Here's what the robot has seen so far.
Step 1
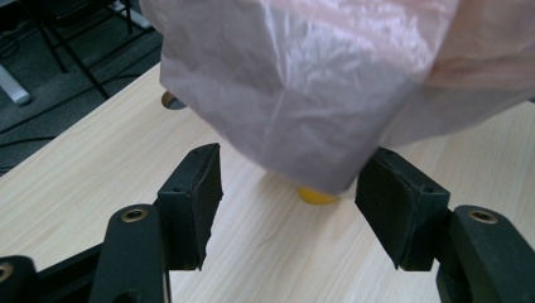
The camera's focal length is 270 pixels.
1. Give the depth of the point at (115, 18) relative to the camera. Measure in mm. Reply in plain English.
1661 mm.
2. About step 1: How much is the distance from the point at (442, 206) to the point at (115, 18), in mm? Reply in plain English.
Around 2038 mm.
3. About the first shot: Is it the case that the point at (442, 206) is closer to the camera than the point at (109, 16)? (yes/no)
yes
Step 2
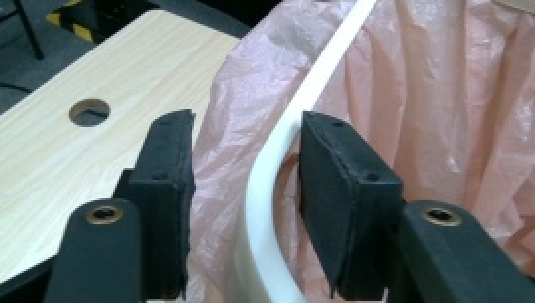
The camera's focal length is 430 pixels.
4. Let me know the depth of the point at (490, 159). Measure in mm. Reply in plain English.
Approximately 185 mm.
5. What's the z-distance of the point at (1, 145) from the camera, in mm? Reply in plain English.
450 mm or so.
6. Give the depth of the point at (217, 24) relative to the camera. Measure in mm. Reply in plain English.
The depth is 1548 mm.
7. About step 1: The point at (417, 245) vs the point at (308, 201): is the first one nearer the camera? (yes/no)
yes
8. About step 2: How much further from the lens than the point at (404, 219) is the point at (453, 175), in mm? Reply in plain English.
It's 126 mm farther away.
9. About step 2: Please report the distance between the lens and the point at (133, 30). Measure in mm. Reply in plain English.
About 630 mm.
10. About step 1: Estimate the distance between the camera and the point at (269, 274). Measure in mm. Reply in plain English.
It's roughly 250 mm from the lens.
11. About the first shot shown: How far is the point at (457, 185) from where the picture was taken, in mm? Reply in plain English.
Around 291 mm.
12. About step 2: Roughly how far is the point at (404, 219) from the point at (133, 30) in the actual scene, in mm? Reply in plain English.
Somewhere around 634 mm.
